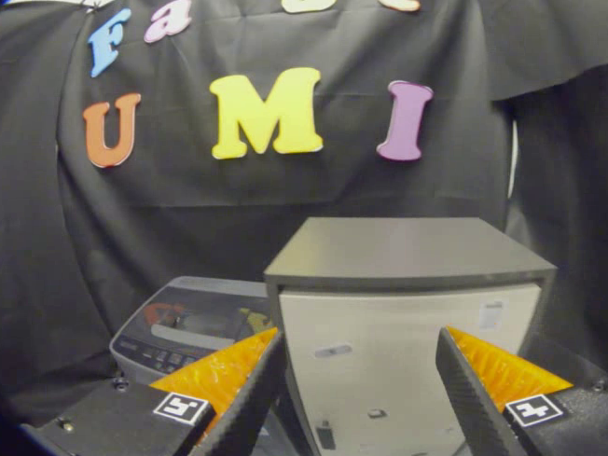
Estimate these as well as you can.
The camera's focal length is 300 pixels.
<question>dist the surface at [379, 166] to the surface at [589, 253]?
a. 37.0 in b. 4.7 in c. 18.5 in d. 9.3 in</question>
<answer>c.</answer>
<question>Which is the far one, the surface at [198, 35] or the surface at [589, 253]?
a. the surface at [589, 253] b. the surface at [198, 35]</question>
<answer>b.</answer>
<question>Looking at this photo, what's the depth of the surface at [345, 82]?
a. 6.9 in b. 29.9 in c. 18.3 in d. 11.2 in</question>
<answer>c.</answer>
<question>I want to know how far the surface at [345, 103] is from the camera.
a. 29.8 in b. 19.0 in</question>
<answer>b.</answer>
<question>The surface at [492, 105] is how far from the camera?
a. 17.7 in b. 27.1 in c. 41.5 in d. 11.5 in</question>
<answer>a.</answer>
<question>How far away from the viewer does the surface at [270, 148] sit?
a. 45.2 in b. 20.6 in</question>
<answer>b.</answer>
